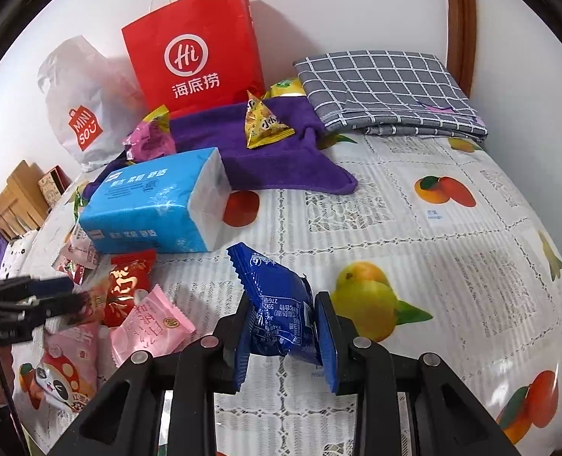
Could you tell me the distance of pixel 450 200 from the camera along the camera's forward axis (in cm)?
20.0

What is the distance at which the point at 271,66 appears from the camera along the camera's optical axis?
416 millimetres

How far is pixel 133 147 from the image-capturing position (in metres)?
0.282

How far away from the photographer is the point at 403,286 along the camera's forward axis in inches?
5.93

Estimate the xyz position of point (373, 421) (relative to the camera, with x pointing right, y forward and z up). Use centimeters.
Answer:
(2.3, 4.0, -4.8)

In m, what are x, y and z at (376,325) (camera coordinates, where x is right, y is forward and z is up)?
(0.063, 0.135, -0.064)

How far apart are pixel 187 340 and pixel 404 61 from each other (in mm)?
571

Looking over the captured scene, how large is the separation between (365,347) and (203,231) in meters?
0.151

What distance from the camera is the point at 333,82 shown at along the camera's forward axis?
343 mm

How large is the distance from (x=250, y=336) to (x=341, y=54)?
1.635 ft

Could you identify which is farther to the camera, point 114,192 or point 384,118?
point 384,118

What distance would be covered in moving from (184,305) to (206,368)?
11.5 centimetres

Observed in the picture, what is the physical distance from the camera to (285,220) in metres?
0.212

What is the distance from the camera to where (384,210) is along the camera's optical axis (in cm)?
20.3

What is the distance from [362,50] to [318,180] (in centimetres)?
36.8

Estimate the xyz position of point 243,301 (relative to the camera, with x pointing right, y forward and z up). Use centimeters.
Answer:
(-1.7, 10.1, -3.3)

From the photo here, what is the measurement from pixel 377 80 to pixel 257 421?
0.502 m

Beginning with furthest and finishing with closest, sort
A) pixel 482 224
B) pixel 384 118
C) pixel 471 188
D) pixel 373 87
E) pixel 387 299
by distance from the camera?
pixel 373 87 > pixel 384 118 > pixel 471 188 > pixel 482 224 > pixel 387 299

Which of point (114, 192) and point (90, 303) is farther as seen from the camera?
point (114, 192)

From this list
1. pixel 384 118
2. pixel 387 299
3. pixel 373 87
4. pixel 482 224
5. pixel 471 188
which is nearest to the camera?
pixel 387 299

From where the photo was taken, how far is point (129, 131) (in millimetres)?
385

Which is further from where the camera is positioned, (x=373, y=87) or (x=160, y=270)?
(x=373, y=87)

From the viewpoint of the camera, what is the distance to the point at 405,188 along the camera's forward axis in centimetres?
22.0
